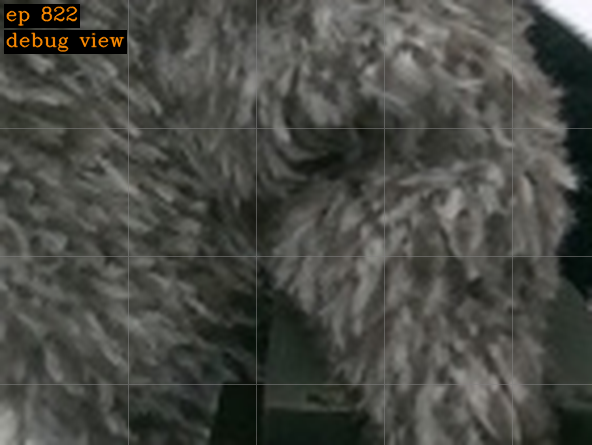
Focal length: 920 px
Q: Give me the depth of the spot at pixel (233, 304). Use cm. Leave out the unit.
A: 9.8
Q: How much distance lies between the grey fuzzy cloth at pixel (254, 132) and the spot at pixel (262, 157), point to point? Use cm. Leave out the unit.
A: 0.3
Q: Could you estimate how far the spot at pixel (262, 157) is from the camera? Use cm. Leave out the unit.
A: 9.0
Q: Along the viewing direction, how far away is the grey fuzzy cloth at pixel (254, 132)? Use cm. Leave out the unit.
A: 9.0
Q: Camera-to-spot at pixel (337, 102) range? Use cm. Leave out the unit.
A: 8.3
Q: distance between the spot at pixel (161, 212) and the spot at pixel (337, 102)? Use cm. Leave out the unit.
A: 2.4
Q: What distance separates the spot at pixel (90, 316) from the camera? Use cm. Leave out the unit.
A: 9.5
